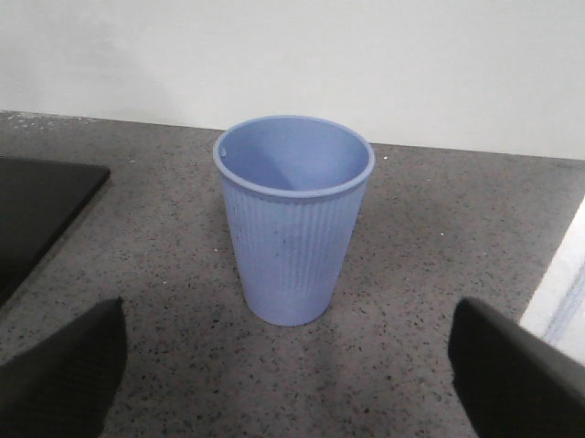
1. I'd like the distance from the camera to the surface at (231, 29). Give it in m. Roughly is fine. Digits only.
0.41
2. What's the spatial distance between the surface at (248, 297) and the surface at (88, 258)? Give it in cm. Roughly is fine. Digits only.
12
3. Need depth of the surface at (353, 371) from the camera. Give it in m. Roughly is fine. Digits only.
0.25
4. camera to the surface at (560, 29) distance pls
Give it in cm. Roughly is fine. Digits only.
38
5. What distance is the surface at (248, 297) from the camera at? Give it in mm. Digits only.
270
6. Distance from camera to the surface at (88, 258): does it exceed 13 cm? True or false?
true
